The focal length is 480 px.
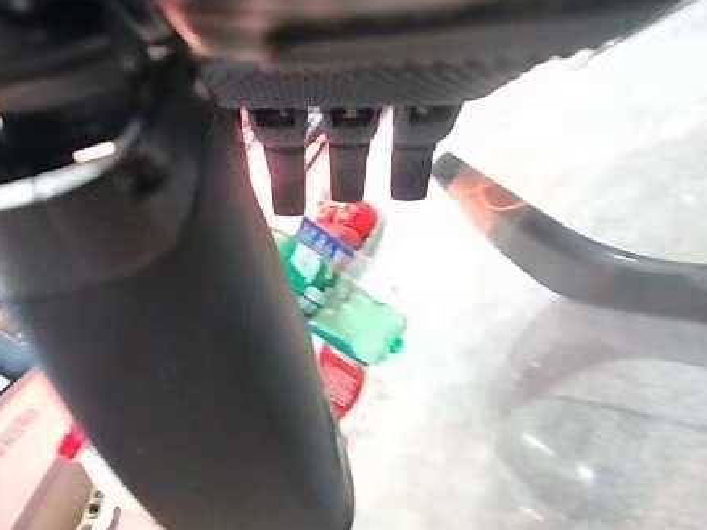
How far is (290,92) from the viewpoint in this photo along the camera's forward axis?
0.214 ft

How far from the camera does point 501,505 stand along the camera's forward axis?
0.803 feet

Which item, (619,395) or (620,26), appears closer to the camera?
(620,26)

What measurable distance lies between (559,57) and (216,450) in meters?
0.07

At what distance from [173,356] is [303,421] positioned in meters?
0.03

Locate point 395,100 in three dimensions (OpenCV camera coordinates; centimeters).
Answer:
(0.6, -2.4, 7.2)

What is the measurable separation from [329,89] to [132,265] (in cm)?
3.5

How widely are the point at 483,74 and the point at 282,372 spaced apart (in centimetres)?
5.2

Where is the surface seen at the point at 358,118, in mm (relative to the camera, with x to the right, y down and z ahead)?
(1, -36, 119)

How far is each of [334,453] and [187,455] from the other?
0.03 meters

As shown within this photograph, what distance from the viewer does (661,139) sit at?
0.968 feet

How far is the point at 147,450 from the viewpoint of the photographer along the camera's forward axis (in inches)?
2.80

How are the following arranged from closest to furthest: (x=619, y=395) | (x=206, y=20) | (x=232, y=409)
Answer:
1. (x=206, y=20)
2. (x=232, y=409)
3. (x=619, y=395)

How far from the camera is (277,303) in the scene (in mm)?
74

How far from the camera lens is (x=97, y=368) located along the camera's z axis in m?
0.06

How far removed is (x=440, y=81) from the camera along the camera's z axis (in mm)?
65

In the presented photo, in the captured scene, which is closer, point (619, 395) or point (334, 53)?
point (334, 53)

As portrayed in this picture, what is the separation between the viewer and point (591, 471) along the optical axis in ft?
0.73

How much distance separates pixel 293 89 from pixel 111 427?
5.3cm

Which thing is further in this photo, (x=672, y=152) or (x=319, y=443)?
(x=672, y=152)

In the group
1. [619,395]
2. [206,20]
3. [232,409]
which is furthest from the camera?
[619,395]

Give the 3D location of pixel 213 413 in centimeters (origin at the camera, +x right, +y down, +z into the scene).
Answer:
(-2.1, 2.2, 7.3)

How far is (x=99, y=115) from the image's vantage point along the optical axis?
0.05 metres
